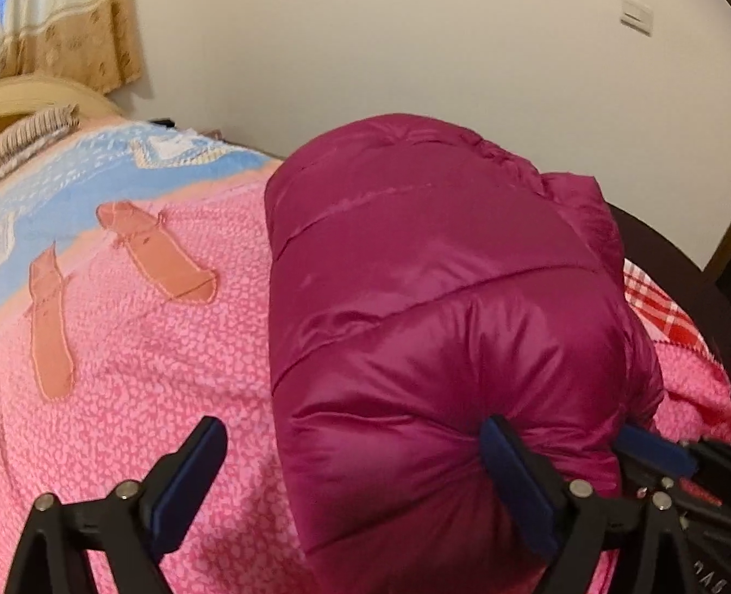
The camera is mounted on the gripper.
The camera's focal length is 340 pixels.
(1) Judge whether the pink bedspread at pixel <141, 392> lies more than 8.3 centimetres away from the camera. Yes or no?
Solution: yes
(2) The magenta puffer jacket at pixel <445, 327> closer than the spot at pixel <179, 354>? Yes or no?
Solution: yes
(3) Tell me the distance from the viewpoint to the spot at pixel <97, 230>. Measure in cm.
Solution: Close to 26.1 centimetres.
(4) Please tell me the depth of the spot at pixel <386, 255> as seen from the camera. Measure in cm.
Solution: Approximately 11.8 centimetres.
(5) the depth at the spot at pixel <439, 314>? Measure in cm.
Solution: Around 9.8 centimetres.
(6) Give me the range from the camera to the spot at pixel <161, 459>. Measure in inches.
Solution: Somewhere near 2.8 inches.
